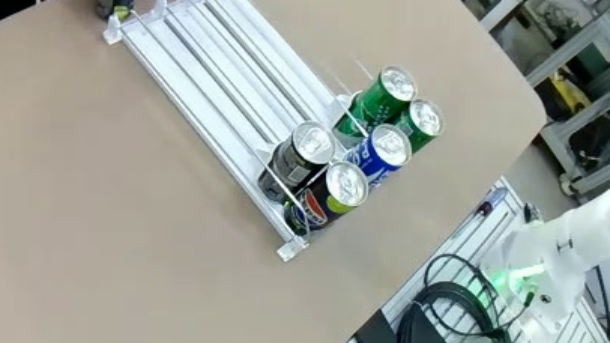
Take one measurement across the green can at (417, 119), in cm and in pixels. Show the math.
Actual span ≈ 4.6 cm
Edge pixels: (409, 107), (432, 139)
Span in pixels = √((432 − 409)² + (139 − 107)²) = 39 px
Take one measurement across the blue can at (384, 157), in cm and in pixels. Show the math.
Actual span ≈ 4.6 cm
Edge pixels: (367, 139), (396, 170)
Span in pixels = √((396 − 367)² + (170 − 139)²) = 42 px
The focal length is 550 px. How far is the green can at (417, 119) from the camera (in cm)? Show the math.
Depth = focal length × actual span / span in pixels = 550 × 4.6 / 39 = 64.9 cm
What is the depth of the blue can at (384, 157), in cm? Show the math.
Depth = focal length × actual span / span in pixels = 550 × 4.6 / 42 = 60.2 cm
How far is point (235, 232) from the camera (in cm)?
64.6
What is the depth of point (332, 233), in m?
0.693
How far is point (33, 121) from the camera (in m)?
0.601
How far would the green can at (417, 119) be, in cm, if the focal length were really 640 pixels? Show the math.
Depth = focal length × actual span / span in pixels = 640 × 4.6 / 39 = 75.5 cm
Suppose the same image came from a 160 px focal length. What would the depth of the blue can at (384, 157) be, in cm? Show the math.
Depth = focal length × actual span / span in pixels = 160 × 4.6 / 42 = 17.5 cm
